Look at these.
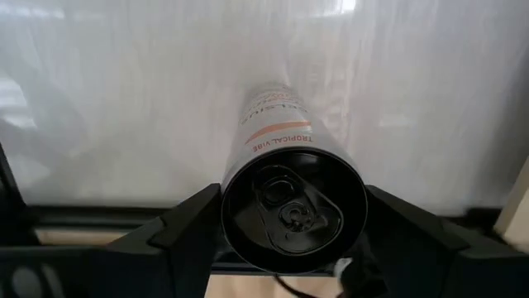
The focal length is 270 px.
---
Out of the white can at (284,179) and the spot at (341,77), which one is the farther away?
The spot at (341,77)

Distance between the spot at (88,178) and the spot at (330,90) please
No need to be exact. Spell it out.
Twenty-four centimetres

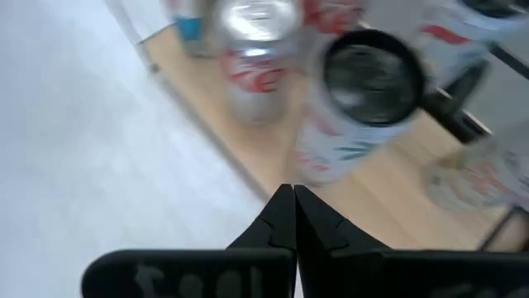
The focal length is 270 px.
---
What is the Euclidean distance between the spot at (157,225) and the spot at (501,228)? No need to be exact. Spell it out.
Thirty-four centimetres

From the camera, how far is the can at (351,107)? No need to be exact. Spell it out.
Twelve centimetres

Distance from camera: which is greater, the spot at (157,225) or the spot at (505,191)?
The spot at (157,225)

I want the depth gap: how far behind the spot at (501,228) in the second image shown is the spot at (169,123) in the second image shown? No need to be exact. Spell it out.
Eight centimetres

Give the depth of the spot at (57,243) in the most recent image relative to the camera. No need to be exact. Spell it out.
Twenty-eight centimetres

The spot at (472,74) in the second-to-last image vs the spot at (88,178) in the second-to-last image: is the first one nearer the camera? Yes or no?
Yes

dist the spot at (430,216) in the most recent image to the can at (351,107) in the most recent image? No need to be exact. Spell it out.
Nineteen centimetres

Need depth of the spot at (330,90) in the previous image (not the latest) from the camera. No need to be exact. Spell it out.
Twenty-two centimetres

